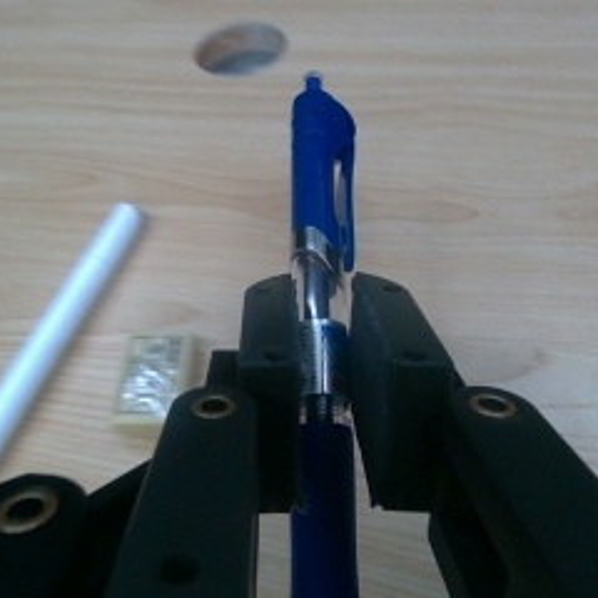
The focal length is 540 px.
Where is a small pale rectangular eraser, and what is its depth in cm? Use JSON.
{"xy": [158, 365], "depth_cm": 17.2}
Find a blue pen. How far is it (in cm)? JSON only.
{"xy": [317, 255], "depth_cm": 11.9}
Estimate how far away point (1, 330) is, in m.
0.205
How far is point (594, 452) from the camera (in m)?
0.151
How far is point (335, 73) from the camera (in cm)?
26.5
